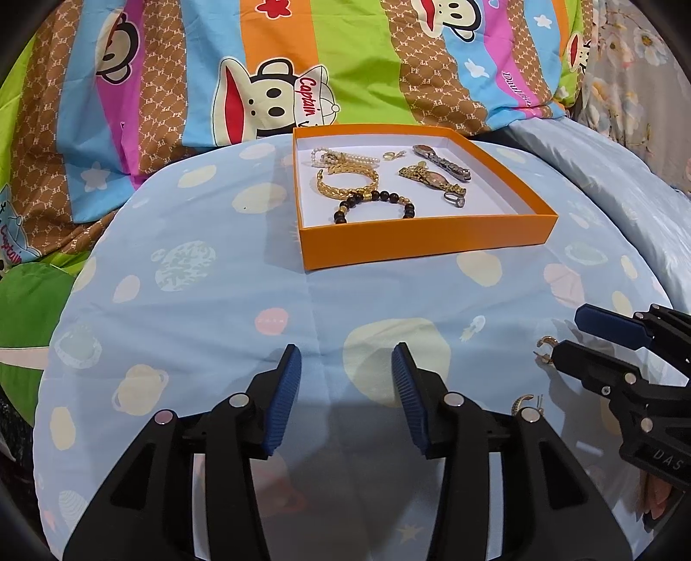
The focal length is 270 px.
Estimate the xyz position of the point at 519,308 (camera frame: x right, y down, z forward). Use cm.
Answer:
(11.2, 1.8, 14.3)

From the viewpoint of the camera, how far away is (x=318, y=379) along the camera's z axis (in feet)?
0.395

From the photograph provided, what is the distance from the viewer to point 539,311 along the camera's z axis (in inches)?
5.55

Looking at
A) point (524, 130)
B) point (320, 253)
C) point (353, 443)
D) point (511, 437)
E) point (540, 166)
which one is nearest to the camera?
point (511, 437)

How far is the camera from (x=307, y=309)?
5.78 inches

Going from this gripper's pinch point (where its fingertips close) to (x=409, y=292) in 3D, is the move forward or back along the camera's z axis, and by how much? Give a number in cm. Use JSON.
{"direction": "forward", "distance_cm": 2.2}

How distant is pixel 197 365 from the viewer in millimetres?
122

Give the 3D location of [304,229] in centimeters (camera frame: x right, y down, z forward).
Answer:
(-2.2, -2.7, 13.9)

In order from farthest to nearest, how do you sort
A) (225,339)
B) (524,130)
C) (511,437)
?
1. (524,130)
2. (225,339)
3. (511,437)

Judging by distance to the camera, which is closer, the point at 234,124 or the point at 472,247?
the point at 472,247

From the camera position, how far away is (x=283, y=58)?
327mm

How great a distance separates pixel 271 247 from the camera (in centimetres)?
17.9

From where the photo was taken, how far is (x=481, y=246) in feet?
0.567

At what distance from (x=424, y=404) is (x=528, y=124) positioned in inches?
22.45

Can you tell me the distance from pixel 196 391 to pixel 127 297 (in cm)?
10.3

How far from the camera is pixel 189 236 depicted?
190mm

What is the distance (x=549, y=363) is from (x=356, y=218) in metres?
0.169

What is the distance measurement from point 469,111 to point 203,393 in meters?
0.538

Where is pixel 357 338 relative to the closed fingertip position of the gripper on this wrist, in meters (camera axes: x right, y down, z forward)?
(0.007, -0.005, 0.004)

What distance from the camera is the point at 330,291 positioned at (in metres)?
0.154

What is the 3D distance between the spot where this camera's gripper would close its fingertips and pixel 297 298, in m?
0.042

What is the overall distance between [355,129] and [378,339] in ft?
0.855

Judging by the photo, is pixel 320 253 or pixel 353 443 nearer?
pixel 353 443

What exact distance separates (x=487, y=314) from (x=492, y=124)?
44.6 cm

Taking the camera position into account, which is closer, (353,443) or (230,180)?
(353,443)

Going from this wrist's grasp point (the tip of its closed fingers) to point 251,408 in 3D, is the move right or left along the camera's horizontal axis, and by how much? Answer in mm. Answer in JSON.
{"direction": "left", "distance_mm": 29}

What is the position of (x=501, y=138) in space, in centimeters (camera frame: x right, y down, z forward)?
(31.3, -28.3, 40.8)
